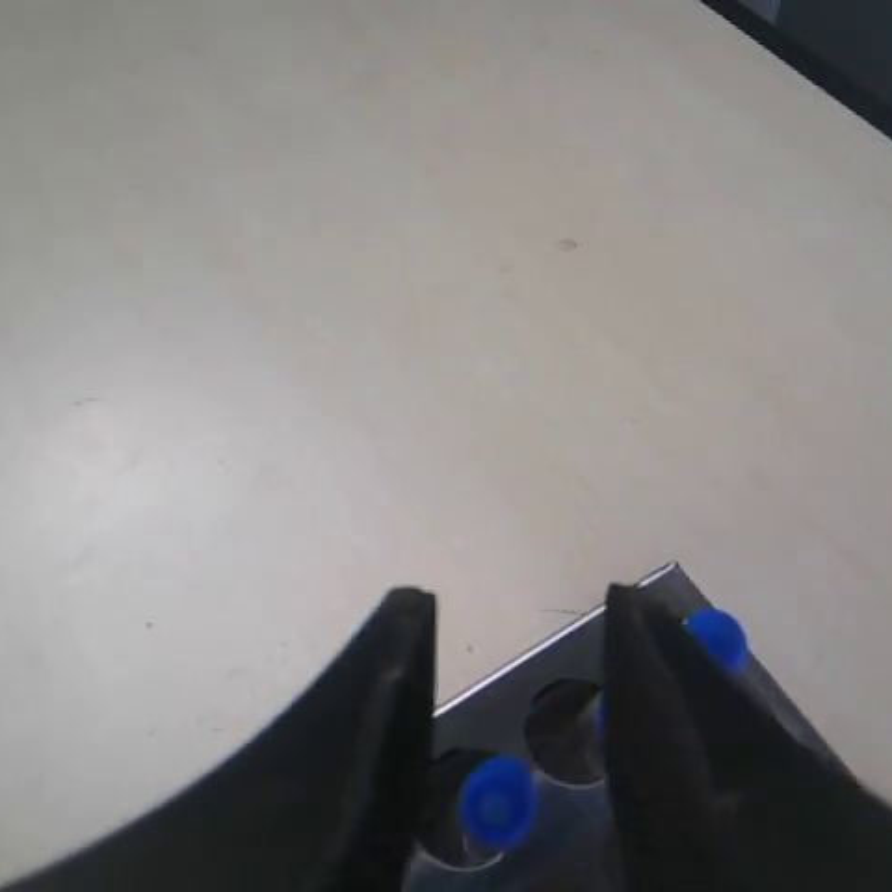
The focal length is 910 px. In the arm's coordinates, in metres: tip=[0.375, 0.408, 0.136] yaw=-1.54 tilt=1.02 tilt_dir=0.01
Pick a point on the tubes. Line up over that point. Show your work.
Tubes: at (497, 801)
Spot straight below the gripper: (511, 743)
Gap right in the picture ≈ -0.002 m
Gap up in the picture ≈ -0.009 m
Picture right, in the arm's axes = (cos(yaw), sin(yaw)) = (cos(-1.54), sin(-1.54)) = (0.031, -1.000)
Picture up, in the arm's axes = (-sin(yaw), cos(yaw)) = (1.000, 0.031)
Move = gap right * picture right + gap up * picture up = -0.002 * (0.031, -1.000) + (-0.009) * (1.000, 0.031) = (-0.009, 0.002) m
Goal = tip + move = (0.375, 0.408) + (-0.009, 0.002) = (0.366, 0.410) m
Length of the move = sqrt((-0.009)^2 + 0.002^2) = 0.009 m
Lined up already (within 0.02 m)? 0.009 < 0.02, so yes
